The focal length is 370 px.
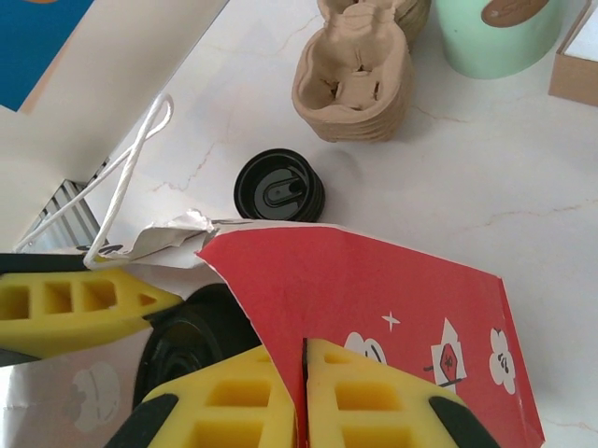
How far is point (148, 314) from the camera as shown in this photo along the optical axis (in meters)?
0.130

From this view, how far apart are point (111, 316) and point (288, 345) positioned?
7.3 centimetres

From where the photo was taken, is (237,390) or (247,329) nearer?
(237,390)

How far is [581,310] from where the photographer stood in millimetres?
281

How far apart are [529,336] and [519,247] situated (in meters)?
0.073

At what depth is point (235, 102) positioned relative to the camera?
53.5 centimetres

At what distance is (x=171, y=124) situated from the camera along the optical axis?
59.4cm

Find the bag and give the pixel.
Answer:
[373, 288]

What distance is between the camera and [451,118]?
37.4 cm

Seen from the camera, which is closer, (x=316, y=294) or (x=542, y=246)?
(x=316, y=294)

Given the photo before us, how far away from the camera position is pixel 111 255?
129 millimetres

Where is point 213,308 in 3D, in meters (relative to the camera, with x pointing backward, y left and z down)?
(-0.123, 0.028, 0.028)

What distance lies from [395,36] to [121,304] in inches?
12.50

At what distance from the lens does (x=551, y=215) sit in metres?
0.308

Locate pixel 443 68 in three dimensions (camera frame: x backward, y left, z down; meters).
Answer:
(-0.395, -0.158, -0.169)

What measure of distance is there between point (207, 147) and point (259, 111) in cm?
9.4

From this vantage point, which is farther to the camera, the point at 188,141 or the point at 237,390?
the point at 188,141

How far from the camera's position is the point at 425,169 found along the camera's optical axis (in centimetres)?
37.2
